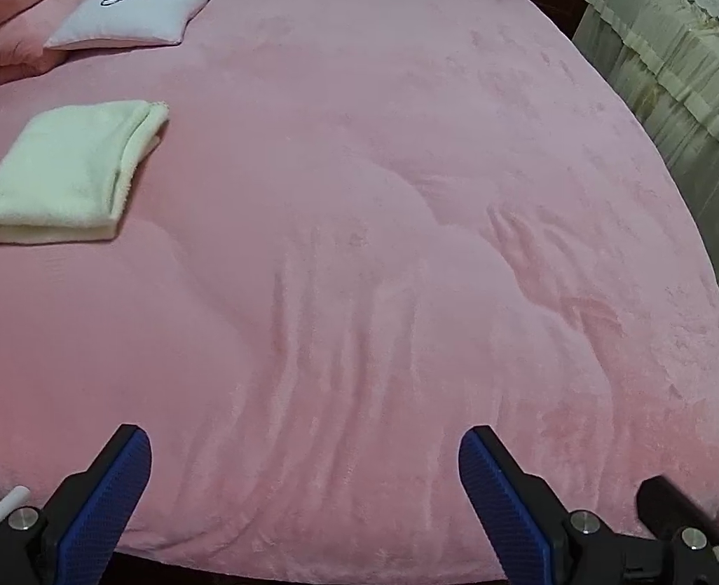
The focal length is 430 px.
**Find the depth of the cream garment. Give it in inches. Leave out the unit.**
21

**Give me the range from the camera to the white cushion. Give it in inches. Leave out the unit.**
35

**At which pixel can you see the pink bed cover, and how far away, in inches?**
column 338, row 233, 22 in

